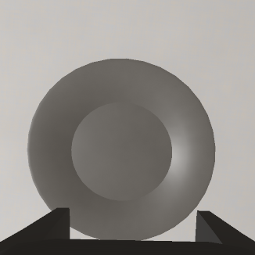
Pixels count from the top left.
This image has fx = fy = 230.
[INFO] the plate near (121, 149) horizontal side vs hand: left
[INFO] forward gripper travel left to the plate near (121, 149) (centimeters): 13
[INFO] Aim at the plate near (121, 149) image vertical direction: up
